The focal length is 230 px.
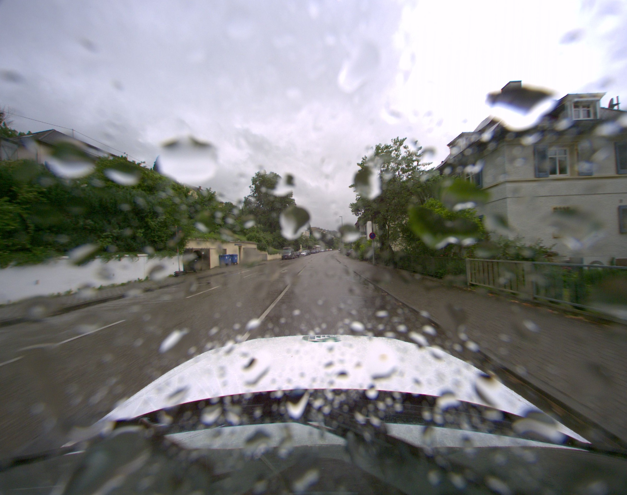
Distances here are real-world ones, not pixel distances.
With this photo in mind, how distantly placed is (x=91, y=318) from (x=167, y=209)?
7.60m

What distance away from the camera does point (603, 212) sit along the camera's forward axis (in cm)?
1079

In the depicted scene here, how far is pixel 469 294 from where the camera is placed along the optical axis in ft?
22.2

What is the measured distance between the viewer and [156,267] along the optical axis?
15025 millimetres

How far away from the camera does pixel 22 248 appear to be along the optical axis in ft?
28.2

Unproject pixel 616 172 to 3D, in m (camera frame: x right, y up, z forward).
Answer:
(13.73, 3.32, 10.77)

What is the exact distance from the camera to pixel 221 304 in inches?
268

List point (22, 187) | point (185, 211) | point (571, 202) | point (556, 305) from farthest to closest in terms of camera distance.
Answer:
point (185, 211) > point (571, 202) > point (22, 187) > point (556, 305)

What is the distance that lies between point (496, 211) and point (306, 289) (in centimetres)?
1018

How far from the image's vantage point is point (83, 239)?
35.3 ft

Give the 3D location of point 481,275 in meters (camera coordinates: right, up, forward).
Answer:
(5.02, -0.89, 7.18)

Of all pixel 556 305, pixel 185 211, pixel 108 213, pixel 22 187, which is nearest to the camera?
pixel 556 305

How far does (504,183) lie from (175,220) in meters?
20.5

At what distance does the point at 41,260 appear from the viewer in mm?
8833

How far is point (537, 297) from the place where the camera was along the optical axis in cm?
580

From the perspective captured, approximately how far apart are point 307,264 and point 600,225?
67.2ft

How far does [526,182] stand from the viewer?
10.9 meters

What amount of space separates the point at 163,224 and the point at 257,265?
14586mm

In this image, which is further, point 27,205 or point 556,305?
point 27,205

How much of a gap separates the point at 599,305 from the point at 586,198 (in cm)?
1019

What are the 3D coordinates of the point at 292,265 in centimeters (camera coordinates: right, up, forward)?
(-258, -191, 2387)

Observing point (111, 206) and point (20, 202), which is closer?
point (20, 202)

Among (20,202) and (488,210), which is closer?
(20,202)
